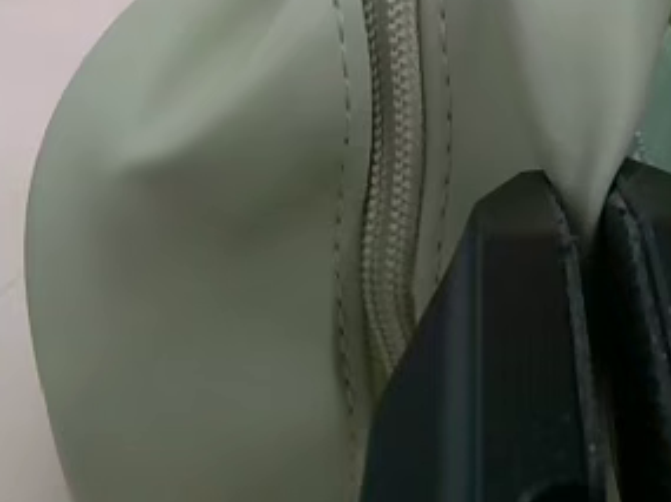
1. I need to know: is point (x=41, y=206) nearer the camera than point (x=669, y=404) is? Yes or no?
no
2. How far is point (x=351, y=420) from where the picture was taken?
4.6 in
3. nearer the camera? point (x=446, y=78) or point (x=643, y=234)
point (x=643, y=234)
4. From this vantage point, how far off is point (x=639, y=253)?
2.8 in
